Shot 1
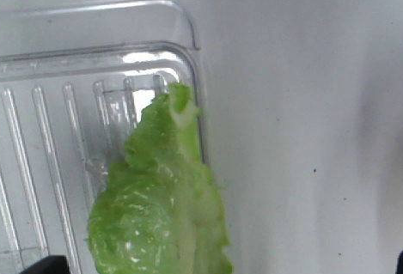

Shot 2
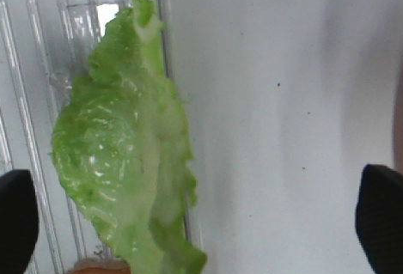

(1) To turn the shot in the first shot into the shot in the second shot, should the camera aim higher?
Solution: no
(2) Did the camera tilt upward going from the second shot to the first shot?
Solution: yes
